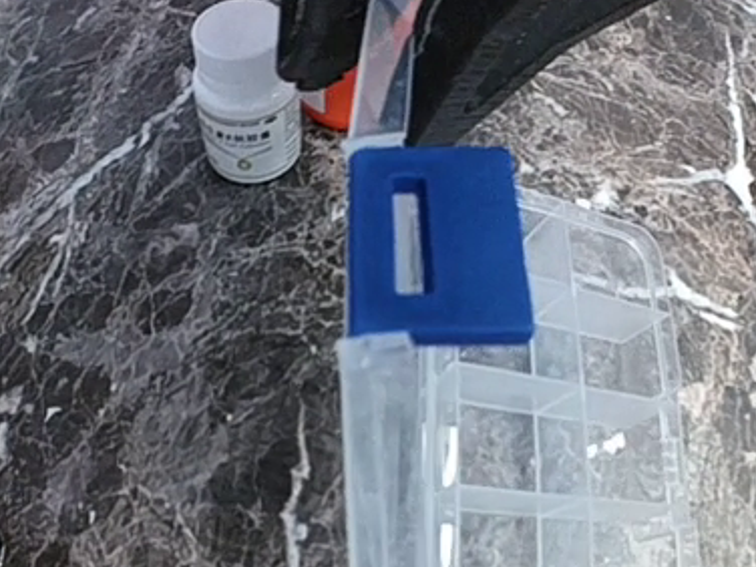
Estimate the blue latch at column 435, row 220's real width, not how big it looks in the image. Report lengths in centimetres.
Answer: 1.9 cm
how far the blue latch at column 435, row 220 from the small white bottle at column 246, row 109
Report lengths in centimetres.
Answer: 14.1 cm
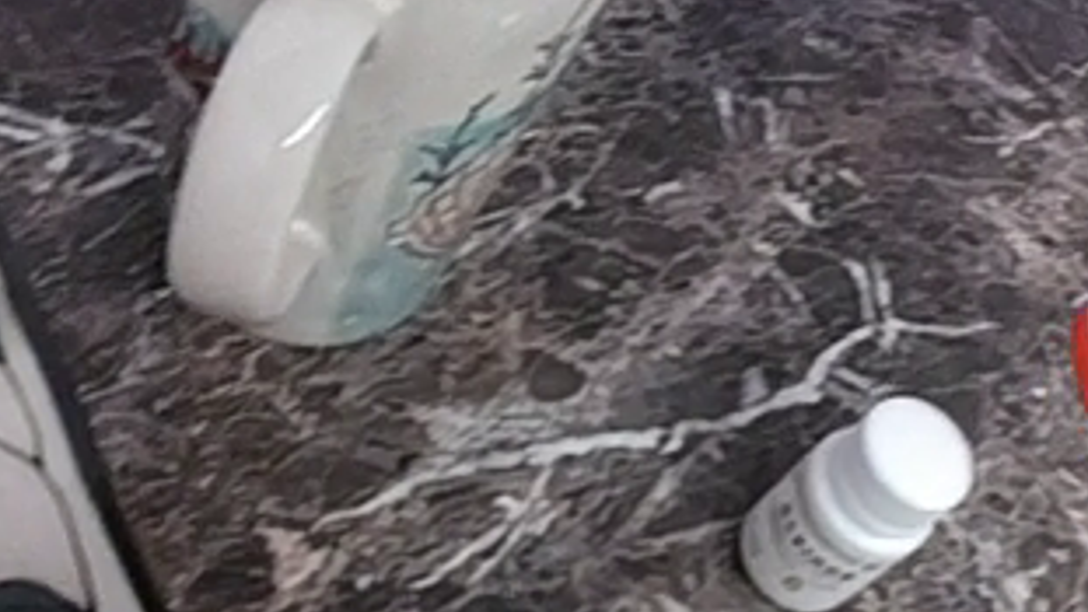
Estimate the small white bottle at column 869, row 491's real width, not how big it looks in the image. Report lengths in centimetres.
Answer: 3.1 cm
